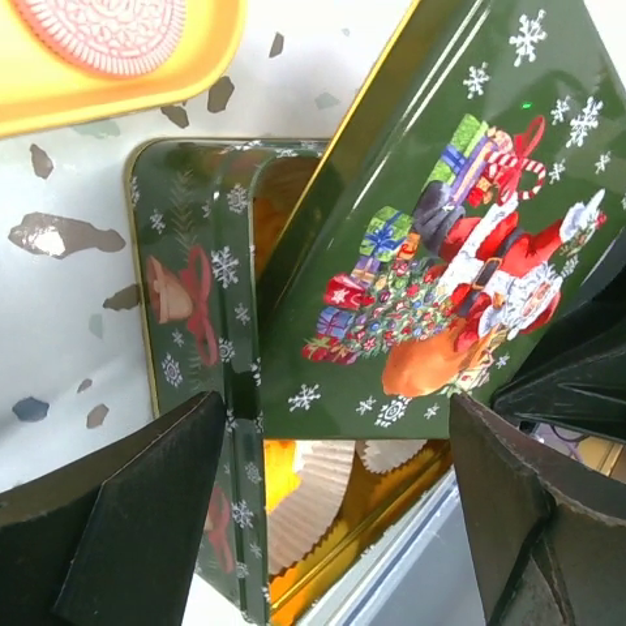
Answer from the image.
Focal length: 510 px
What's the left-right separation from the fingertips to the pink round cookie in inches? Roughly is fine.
2in left

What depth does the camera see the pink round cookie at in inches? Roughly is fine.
roughly 5in

